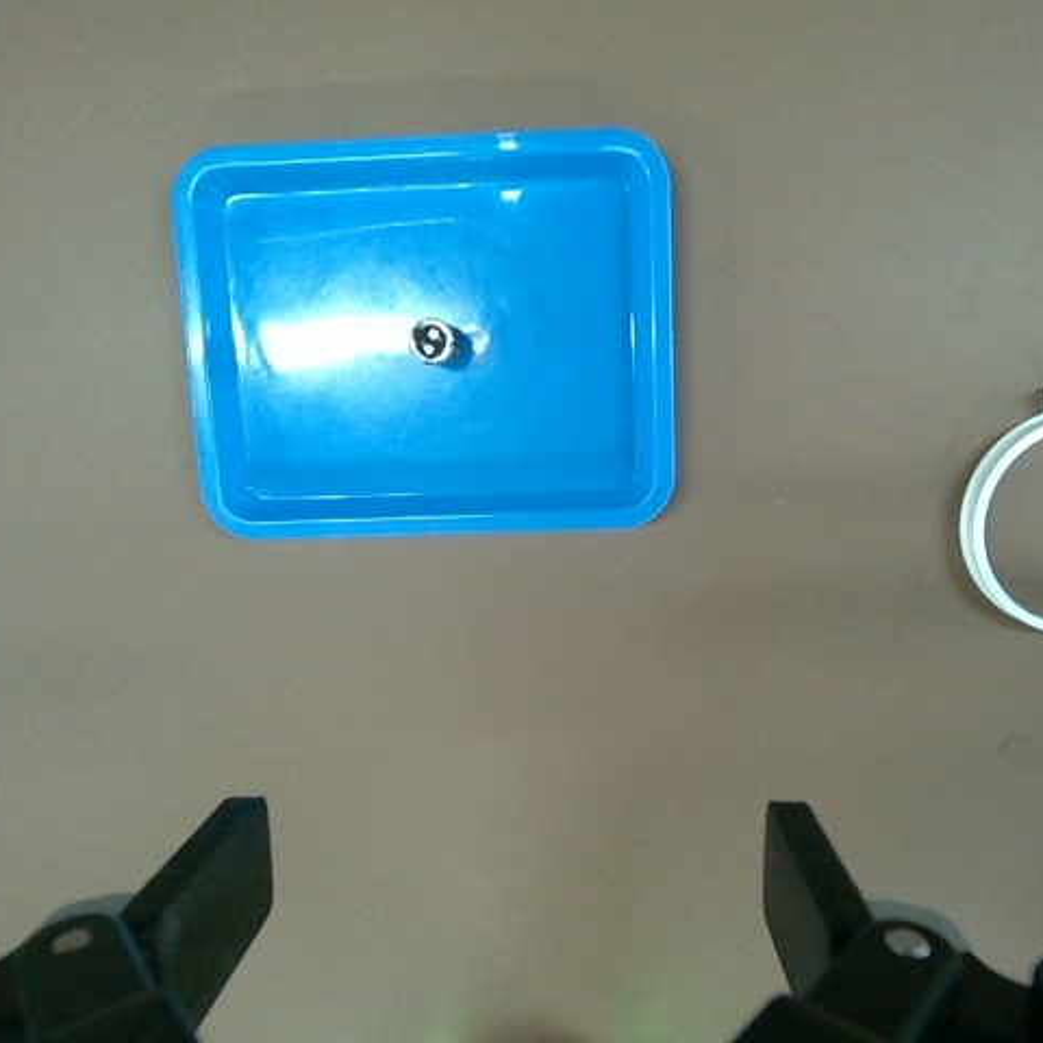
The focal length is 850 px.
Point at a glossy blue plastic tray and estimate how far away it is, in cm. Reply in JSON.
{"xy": [516, 240], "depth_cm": 58.5}
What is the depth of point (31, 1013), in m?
0.091
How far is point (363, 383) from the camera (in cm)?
60.3
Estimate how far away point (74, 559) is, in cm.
63.0
